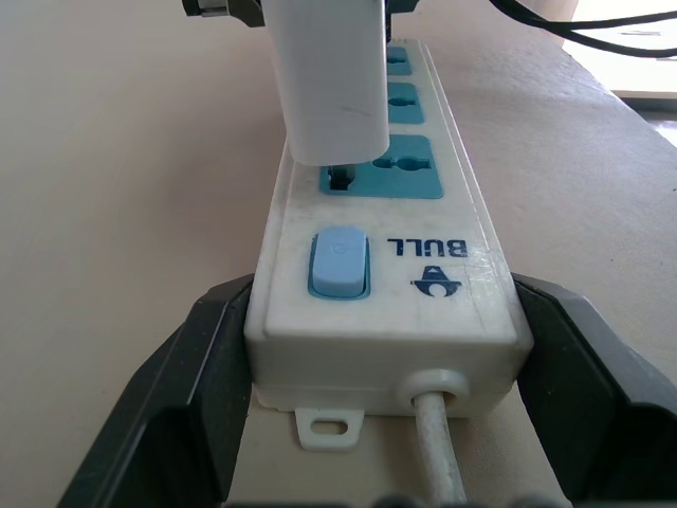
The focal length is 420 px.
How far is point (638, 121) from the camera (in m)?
0.228
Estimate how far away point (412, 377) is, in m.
0.086
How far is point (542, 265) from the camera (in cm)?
13.9
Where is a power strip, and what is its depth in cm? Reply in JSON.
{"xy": [438, 323], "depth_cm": 8.1}
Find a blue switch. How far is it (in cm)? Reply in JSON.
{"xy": [340, 261], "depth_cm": 8.7}
